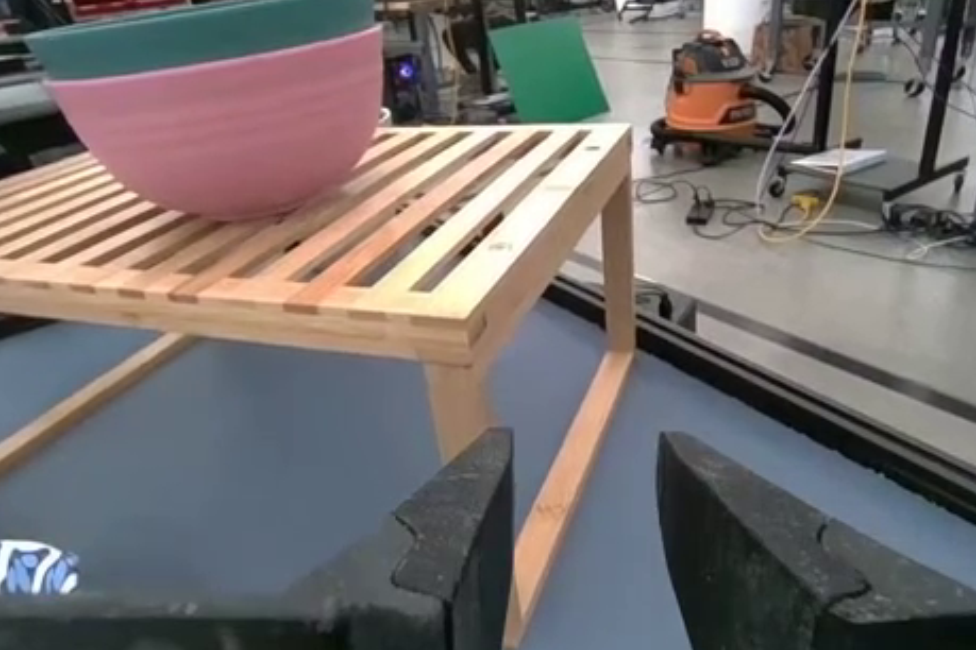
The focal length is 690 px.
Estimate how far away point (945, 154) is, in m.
2.82
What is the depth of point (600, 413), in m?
0.44
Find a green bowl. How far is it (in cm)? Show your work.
Pixel: (239, 28)
Endpoints: (37, 58), (374, 7)
Apparent size = √((374 − 37)² + (58 − 7)²) = 341 px
Physical size ≈ 13.8 cm
Distance = focal length × physical size ÷ apparent size = 690 × 13.8 ÷ 341 = 27.9 cm
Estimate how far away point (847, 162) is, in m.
2.67
